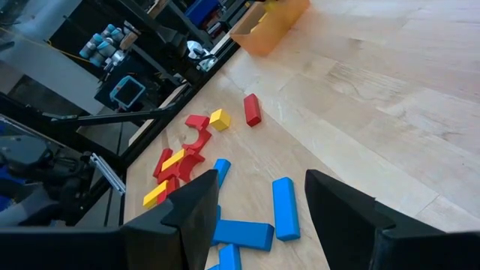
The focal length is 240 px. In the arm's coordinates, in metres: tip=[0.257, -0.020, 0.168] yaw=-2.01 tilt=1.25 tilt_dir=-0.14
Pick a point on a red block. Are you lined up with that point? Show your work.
Red block: pixel (250, 100)
Where the gripper would land, going straight down: (395, 268)
Offset right in the image ≈ -0.128 m
Offset up in the image ≈ 0.320 m
Image right, in the arm's axes = (cos(yaw), sin(yaw)) = (cos(-2.01), sin(-2.01)) = (-0.425, -0.905)
Image up, in the arm's axes = (-sin(yaw), cos(yaw)) = (0.905, -0.425)
Move = offset right · image right + offset up · image up = -0.128 · (-0.425, -0.905) + 0.320 · (0.905, -0.425) = (0.344, -0.020) m
Target = tip + move = (0.257, -0.020) + (0.344, -0.020) = (0.601, -0.040) m
Length of the move = √(0.344² + (-0.020)²) = 0.345 m
Lined up (within 0.02 m)? 0.345 ≥ 0.02, so no
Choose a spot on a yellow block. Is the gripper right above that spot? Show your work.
Yellow block: pixel (220, 119)
Where the gripper would land, going straight down: (395, 268)
Offset right in the image ≈ -0.200 m
Offset up in the image ≈ 0.309 m
Image right, in the arm's axes = (cos(yaw), sin(yaw)) = (cos(-2.01), sin(-2.01)) = (-0.425, -0.905)
Image up, in the arm's axes = (-sin(yaw), cos(yaw)) = (0.905, -0.425)
Move = offset right · image right + offset up · image up = -0.200 · (-0.425, -0.905) + 0.309 · (0.905, -0.425) = (0.365, 0.050) m
Target = tip + move = (0.257, -0.020) + (0.365, 0.050) = (0.622, 0.030) m
Length of the move = √(0.365² + 0.050²) = 0.368 m
Lined up (within 0.02 m)? 0.368 ≥ 0.02, so no
